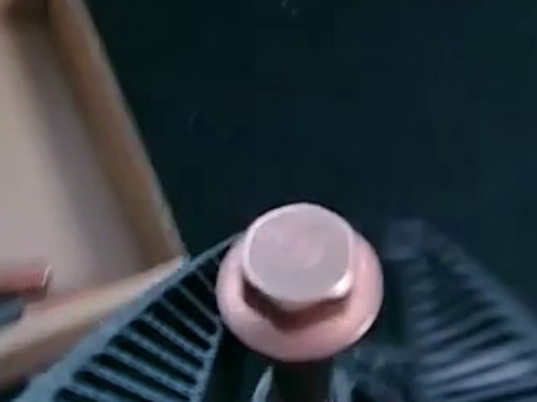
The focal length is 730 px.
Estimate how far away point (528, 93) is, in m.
0.460
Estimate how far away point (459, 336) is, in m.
0.096
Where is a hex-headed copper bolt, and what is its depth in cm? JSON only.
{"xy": [300, 280], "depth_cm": 9.9}
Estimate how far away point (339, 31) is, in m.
0.443
